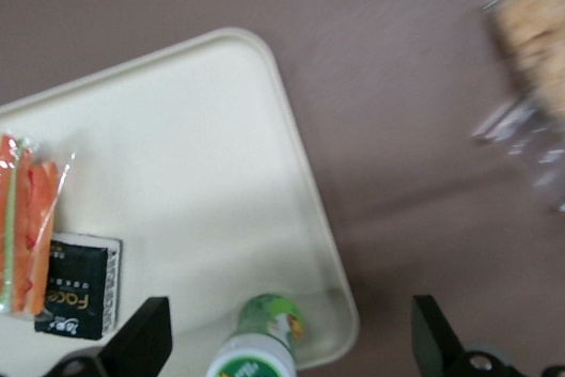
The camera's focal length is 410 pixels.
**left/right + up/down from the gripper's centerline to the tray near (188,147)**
95 mm left and 40 mm up

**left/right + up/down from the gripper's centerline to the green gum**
30 mm left and 84 mm down

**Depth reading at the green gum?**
about 242 mm

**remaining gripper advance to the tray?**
about 173 mm

